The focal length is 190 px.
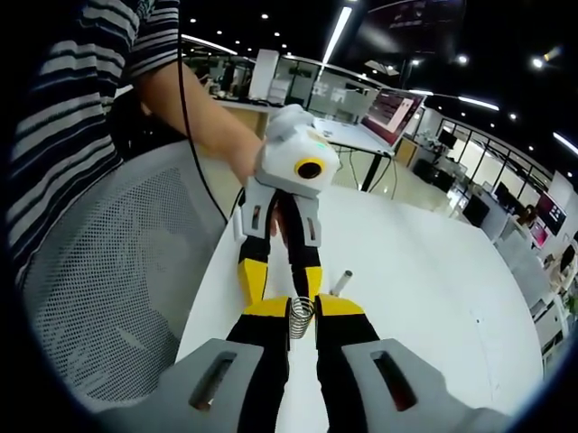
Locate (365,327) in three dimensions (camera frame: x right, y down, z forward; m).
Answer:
(0.030, 0.049, 0.069)

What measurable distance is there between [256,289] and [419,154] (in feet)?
17.446

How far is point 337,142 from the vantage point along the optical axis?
0.543m

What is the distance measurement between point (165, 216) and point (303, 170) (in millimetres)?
199

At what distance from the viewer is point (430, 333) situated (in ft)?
0.760

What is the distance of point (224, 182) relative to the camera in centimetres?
199.6

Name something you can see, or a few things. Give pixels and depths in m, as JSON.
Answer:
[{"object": "spring", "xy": [300, 316], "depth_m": 0.111}]

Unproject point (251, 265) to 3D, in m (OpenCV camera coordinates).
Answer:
(-0.038, 0.044, 0.158)

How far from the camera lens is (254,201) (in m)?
0.185

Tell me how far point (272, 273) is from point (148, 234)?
195 millimetres

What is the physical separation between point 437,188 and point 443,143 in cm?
122.9

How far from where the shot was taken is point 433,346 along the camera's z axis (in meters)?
0.207

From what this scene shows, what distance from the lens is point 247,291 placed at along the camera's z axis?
0.148m

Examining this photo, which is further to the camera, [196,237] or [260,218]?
[196,237]

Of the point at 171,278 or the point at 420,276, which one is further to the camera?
the point at 420,276

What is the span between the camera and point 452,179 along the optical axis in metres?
3.764

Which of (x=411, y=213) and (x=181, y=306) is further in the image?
(x=411, y=213)

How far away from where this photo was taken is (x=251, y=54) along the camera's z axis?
4.012 meters
